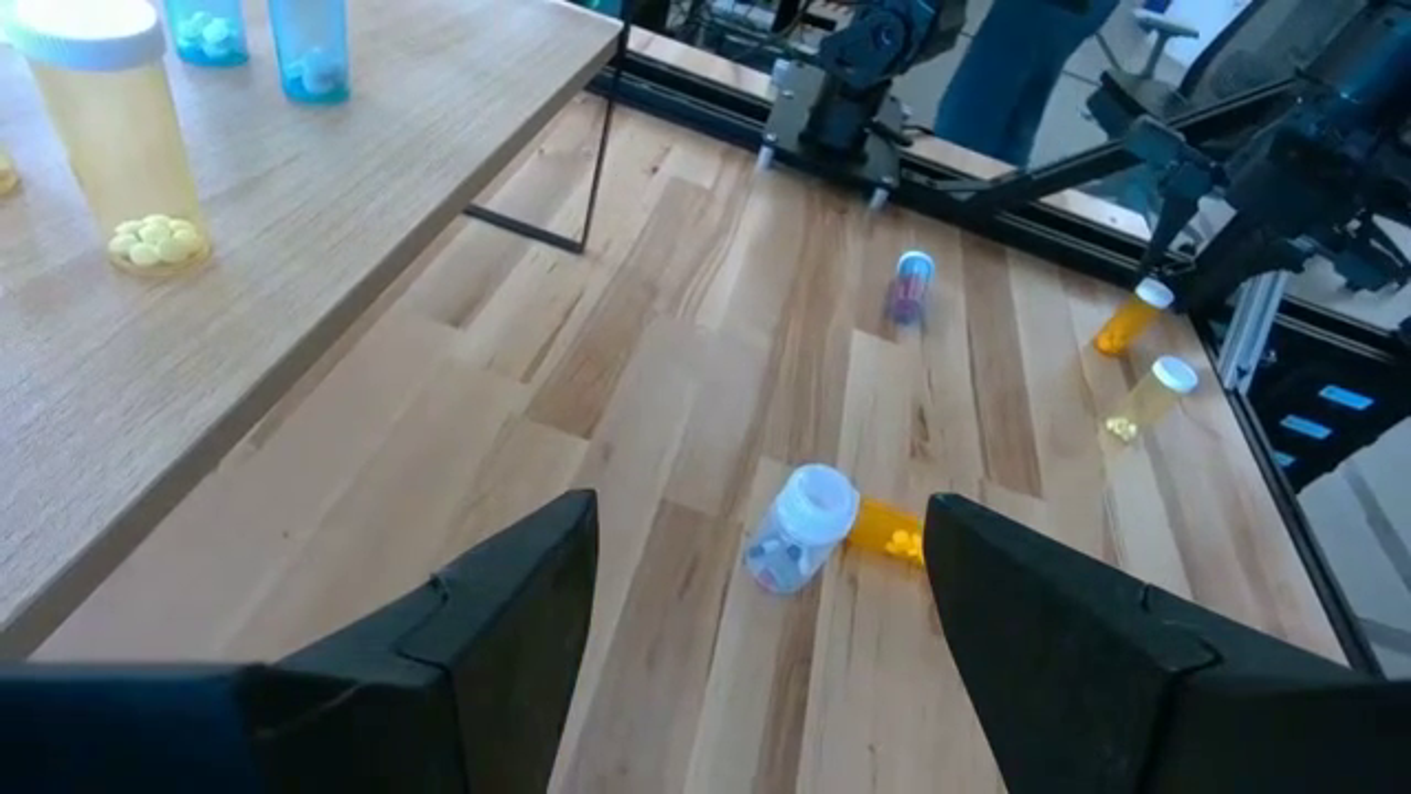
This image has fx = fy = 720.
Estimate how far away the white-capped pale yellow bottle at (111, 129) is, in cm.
15.5
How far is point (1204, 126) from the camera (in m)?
0.545
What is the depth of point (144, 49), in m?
0.153
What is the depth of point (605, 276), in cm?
47.1
